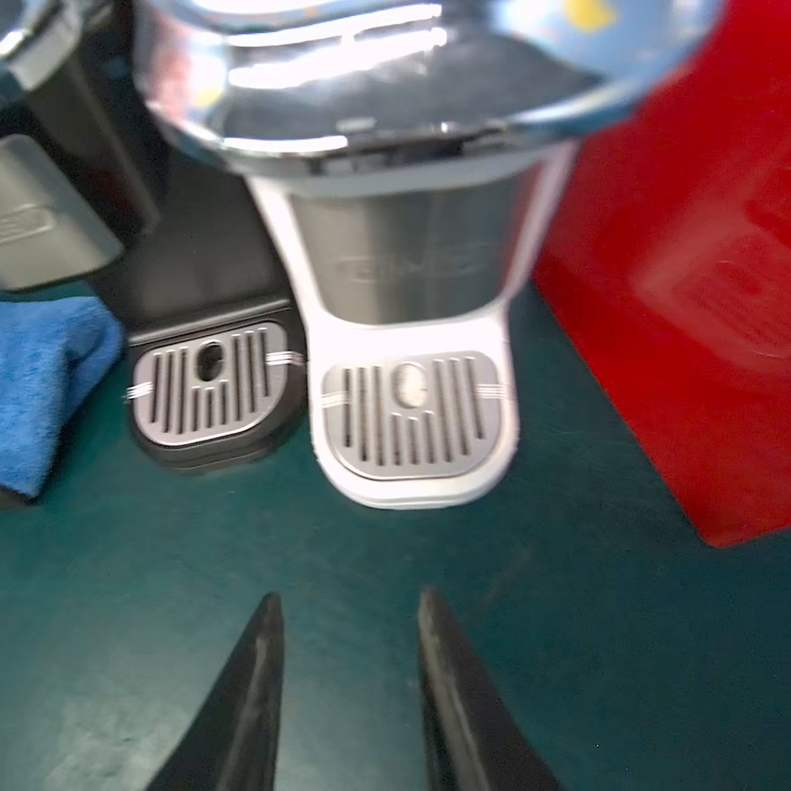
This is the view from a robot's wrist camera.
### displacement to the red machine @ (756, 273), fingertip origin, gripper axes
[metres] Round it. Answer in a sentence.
The gripper-frame move from the fingertips to the red machine is 0.15 meters to the right, 0.05 meters up and 0.10 meters forward.

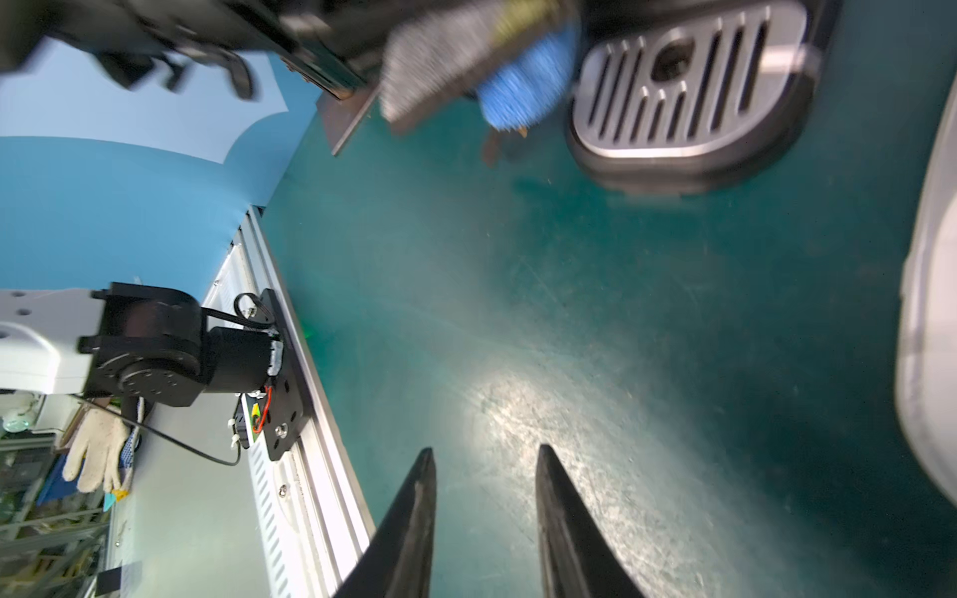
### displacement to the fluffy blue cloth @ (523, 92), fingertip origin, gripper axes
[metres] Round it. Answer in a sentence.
The gripper-frame move from the fingertips to the fluffy blue cloth is 0.02 meters to the right, 0.09 meters up and 0.12 meters forward.

